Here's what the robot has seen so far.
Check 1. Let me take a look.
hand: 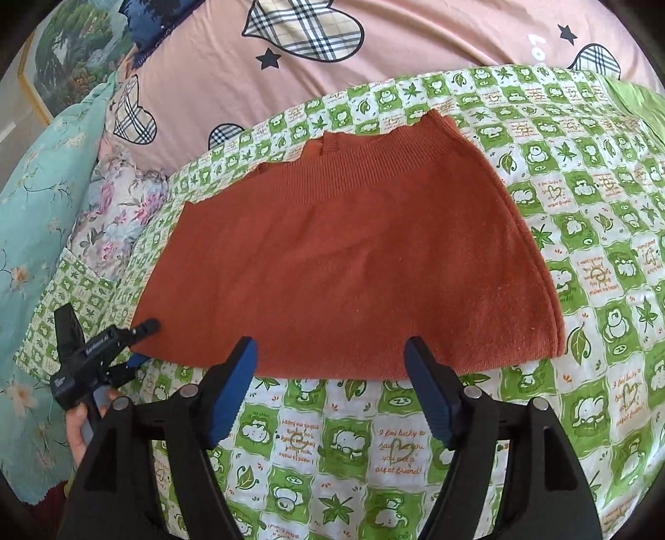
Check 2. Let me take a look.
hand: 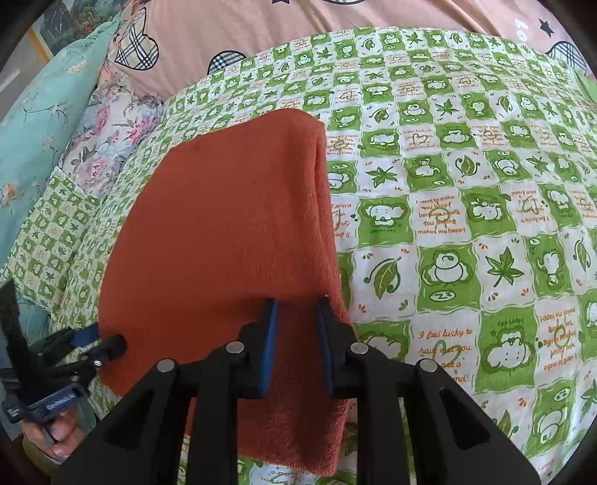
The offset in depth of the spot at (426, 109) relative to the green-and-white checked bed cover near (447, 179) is 4.4 centimeters.
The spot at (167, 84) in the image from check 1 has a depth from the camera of 34.6 centimeters.
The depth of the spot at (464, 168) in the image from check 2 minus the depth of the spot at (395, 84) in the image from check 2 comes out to -7.8 centimeters.
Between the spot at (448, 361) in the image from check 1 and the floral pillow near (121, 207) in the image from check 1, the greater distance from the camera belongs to the floral pillow near (121, 207) in the image from check 1.
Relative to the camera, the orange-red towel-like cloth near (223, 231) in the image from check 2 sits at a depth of 15.4 centimeters.
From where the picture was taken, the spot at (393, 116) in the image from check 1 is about 31.7 centimeters away.
